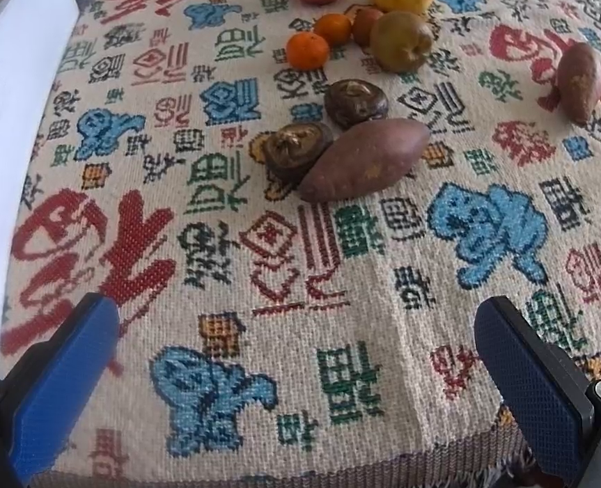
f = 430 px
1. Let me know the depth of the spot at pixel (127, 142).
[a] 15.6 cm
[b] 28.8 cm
b
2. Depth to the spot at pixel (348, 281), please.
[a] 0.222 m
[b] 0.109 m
a
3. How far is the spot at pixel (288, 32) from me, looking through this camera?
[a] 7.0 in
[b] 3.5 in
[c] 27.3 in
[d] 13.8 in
d
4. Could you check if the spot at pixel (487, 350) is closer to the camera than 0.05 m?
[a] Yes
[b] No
b
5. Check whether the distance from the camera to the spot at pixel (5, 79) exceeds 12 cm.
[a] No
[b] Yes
b
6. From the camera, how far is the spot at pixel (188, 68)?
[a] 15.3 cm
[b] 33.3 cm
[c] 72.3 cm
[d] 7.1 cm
b
